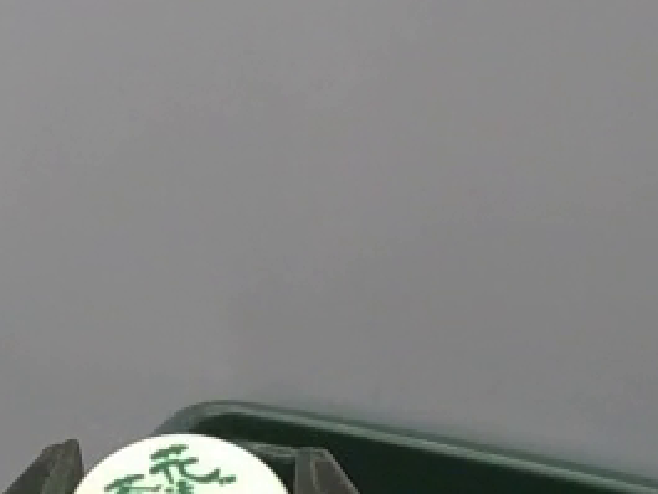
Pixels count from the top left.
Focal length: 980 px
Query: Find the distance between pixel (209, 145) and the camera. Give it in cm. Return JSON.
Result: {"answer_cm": 36.4}
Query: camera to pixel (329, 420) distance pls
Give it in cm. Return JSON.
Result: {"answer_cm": 37.3}
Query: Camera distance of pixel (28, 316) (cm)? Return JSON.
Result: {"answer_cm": 41.2}
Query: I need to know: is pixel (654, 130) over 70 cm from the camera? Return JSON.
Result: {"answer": false}
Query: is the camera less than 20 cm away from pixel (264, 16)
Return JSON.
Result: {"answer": false}
